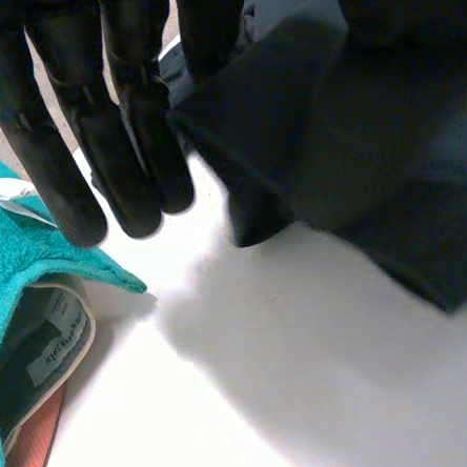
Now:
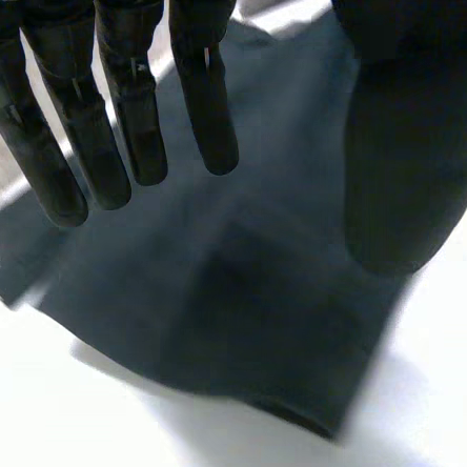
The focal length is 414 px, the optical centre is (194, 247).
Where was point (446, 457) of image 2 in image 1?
out of view
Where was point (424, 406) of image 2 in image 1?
out of view
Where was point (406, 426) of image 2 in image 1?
out of view
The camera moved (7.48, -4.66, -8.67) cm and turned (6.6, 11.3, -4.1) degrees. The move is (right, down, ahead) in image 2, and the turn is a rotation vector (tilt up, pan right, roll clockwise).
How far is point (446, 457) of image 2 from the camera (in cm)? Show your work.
In image 1: out of view, so can't triangulate
Depth by eye ≈ 20.3 cm
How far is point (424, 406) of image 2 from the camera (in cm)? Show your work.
In image 1: out of view, so can't triangulate
Depth by eye ≈ 22.2 cm
